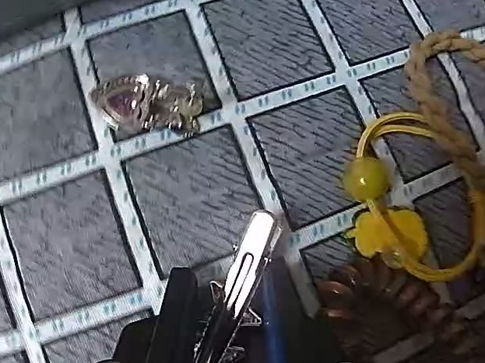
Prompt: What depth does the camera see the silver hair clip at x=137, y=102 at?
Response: about 0.140 metres

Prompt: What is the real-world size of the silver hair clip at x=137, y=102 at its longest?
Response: about 0.034 metres

